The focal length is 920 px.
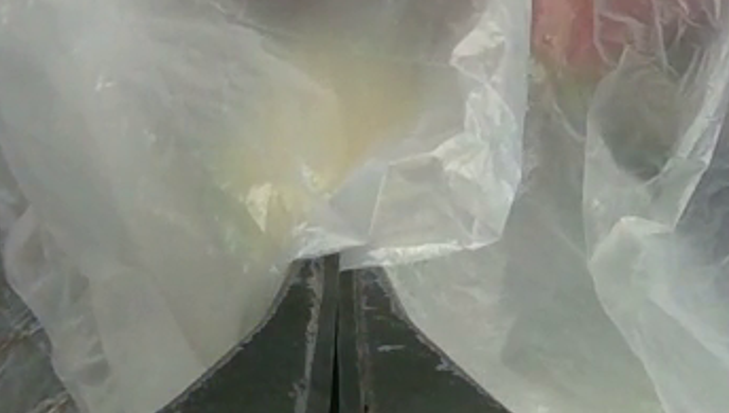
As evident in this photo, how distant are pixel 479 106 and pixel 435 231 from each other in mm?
28

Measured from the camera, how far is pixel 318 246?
0.180m

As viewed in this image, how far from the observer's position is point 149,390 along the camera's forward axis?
0.556 ft

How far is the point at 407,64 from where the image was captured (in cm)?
19.4

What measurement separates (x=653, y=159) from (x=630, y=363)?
1.90 inches

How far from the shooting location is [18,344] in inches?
6.52

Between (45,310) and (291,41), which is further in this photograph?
(291,41)

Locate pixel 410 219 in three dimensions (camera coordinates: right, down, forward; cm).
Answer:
(0.9, 0.2, 18.7)

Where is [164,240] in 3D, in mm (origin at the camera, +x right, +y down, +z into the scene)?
(-37, 6, 171)

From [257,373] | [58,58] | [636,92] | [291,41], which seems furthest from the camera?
[636,92]

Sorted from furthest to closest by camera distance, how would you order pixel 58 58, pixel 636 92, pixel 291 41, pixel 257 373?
pixel 636 92 > pixel 291 41 > pixel 58 58 > pixel 257 373

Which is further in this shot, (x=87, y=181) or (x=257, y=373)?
(x=87, y=181)

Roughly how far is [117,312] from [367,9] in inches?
3.19

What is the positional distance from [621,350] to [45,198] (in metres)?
0.131

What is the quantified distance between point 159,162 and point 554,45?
0.335 feet

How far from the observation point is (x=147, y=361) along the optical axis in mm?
170

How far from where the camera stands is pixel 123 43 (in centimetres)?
17.6

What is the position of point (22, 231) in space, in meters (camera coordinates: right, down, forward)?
(-0.063, 0.005, 0.167)

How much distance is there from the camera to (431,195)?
7.44 inches

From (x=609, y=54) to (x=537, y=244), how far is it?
1.97 inches

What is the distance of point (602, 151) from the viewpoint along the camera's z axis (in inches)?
8.69

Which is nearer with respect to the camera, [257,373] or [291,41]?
[257,373]

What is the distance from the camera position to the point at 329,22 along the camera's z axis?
0.638ft
